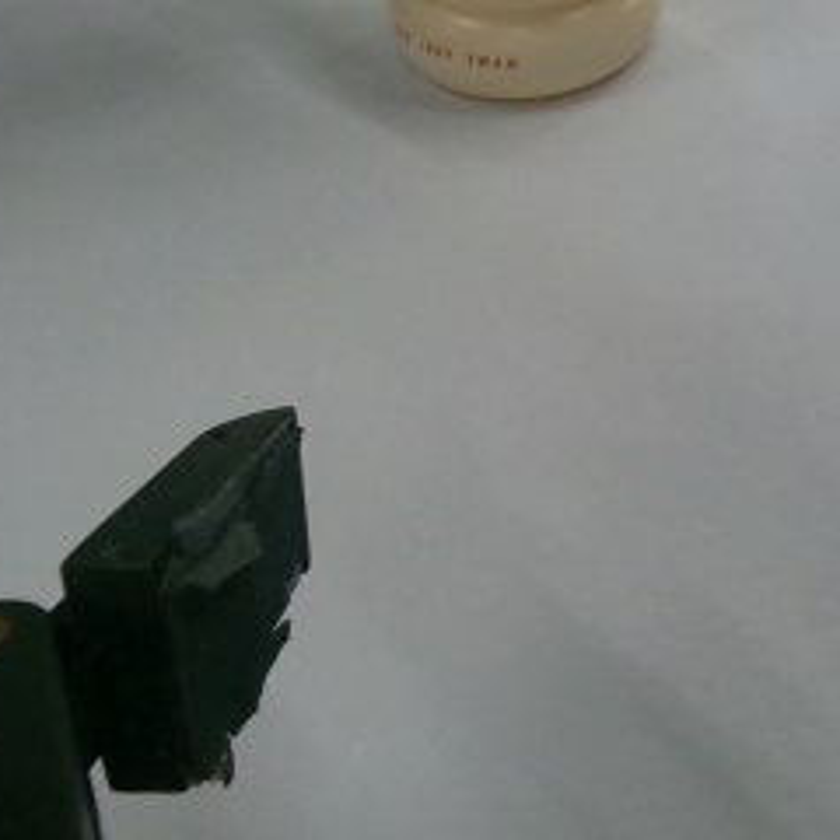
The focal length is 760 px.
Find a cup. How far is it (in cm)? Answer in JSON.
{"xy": [523, 43], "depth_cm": 25.0}
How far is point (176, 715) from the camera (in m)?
0.068
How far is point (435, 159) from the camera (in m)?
0.260
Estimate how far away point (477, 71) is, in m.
0.259
